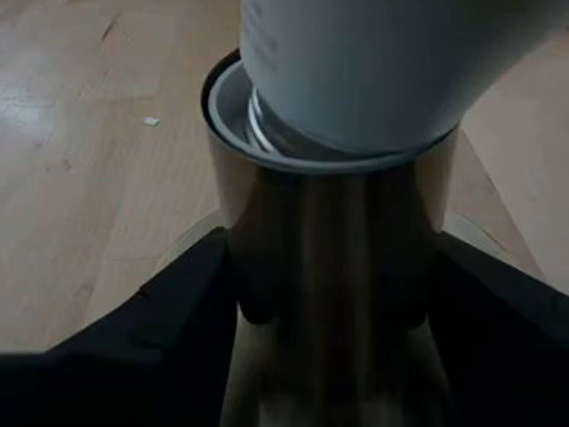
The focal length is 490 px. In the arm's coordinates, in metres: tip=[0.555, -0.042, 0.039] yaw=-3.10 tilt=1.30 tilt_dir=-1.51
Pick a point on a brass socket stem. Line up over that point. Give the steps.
Brass socket stem: pixel (326, 266)
Where the gripper would land: (331, 337)
Gap right in the image ≈ -0.002 m
Gap up in the image ≈ -0.026 m (measured parallel to the ground, though from here the point appears above the landing spot)
Image right, in the arm's axes = (cos(yaw), sin(yaw)) = (cos(-3.10), sin(-3.10)) = (-0.999, -0.042)
Image up, in the arm's axes = (-sin(yaw), cos(yaw)) = (0.042, -0.999)
Move = gap right * image right + gap up * image up = -0.002 * (-0.999, -0.042) + (-0.026) * (0.042, -0.999) = (0.001, 0.026) m
Goal = tip + move = (0.555, -0.042) + (0.001, 0.026) = (0.556, -0.016) m
Distance to move = sqrt(0.001^2 + 0.026^2) = 0.026 m
Lined up already (within 0.02 m)? 0.026 >= 0.02, so no
